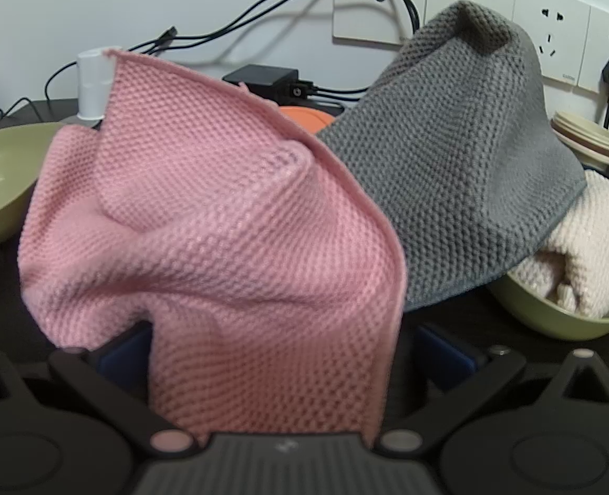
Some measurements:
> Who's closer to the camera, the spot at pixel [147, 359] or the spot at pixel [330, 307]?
spot at pixel [147, 359]
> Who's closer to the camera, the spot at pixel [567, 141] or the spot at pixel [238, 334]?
spot at pixel [238, 334]
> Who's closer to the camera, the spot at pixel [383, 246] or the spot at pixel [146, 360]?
spot at pixel [146, 360]
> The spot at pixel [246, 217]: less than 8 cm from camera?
no
